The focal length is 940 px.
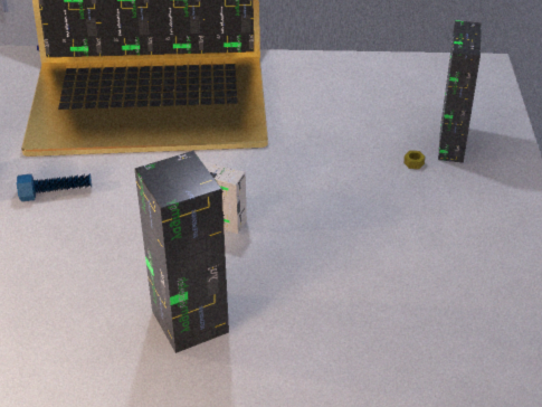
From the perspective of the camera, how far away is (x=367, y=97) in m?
1.44

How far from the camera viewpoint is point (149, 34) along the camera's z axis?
1.48m

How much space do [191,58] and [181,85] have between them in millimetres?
79

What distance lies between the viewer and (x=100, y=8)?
4.764 ft

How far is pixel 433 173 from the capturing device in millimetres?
1297

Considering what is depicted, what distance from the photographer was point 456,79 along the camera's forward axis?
1.23 m

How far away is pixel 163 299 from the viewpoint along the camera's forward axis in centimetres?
102.7

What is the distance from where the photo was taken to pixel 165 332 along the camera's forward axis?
1.07m

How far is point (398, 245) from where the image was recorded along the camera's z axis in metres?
1.19

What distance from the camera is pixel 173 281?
0.98 m

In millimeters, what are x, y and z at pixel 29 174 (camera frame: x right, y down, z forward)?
(-316, -38, 1249)

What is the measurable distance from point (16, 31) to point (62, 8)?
78.4cm

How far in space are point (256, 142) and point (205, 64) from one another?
221mm

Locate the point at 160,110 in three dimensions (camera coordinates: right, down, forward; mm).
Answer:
(-163, -138, 1394)

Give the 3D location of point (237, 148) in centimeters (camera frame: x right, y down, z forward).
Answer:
(-4.8, -7.9, 133.9)
